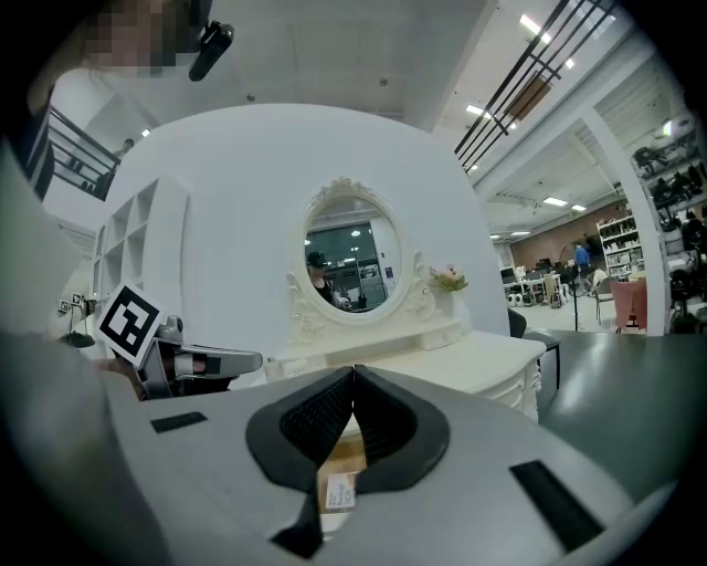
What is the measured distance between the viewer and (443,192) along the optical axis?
0.823 metres

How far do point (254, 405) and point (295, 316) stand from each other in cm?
66.7

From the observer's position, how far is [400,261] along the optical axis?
76.7 cm

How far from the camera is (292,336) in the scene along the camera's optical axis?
67.4 centimetres

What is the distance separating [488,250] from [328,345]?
1.008m

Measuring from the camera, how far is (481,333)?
0.594m

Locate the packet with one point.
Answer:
(339, 490)

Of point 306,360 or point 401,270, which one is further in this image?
point 401,270

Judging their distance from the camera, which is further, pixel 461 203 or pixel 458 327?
pixel 461 203

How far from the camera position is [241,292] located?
2.277ft

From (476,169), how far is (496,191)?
52.0cm

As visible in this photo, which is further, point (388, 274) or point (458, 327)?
point (388, 274)

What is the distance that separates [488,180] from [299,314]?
3.386 m

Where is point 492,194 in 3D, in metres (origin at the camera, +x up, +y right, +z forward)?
(1.590, 2.431, 2.233)

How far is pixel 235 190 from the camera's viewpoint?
2.442 feet

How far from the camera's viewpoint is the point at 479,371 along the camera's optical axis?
1.107ft

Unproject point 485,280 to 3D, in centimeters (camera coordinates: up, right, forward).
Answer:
(2.1, 72.0, 77.9)

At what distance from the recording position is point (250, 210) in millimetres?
735
